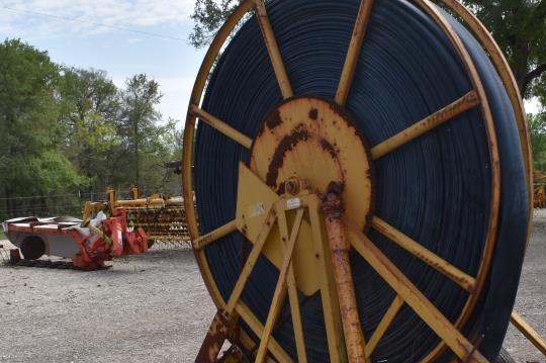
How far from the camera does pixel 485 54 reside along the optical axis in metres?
4.24

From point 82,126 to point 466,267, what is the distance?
5002cm

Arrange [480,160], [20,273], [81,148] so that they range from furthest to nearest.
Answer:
1. [81,148]
2. [20,273]
3. [480,160]

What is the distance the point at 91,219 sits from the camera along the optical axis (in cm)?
1733

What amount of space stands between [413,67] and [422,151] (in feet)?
1.40

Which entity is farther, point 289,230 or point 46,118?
point 46,118

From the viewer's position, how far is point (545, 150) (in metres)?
69.6

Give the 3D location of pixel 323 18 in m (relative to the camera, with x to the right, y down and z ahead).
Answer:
(0.28, -0.90, 4.63)

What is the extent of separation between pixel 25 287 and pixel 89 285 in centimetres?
109

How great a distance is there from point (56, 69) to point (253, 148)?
48.8 metres

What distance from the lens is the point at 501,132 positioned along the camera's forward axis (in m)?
3.81

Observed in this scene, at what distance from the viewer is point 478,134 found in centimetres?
389

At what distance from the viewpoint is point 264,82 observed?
16.4 feet

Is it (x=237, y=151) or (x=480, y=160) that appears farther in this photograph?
(x=237, y=151)

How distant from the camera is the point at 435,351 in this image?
13.3ft

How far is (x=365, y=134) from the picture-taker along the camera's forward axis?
4.32 metres

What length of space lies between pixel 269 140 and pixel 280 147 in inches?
4.7

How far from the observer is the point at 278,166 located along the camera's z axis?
470 cm

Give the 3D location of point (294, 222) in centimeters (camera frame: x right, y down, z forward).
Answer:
(12, 22, 440)

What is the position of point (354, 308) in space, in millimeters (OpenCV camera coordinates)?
(411, 643, 4097)

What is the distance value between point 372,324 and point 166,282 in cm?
998

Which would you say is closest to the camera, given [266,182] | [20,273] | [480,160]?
[480,160]

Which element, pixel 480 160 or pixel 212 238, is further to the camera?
pixel 212 238
